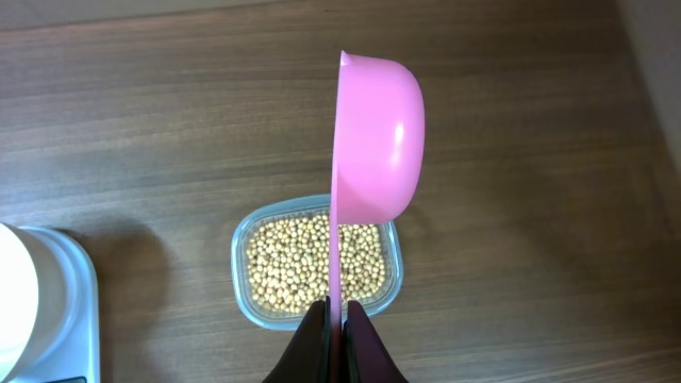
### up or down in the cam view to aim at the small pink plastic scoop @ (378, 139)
Up

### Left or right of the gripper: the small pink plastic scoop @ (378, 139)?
Right

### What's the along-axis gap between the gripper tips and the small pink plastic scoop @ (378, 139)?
1.4 inches

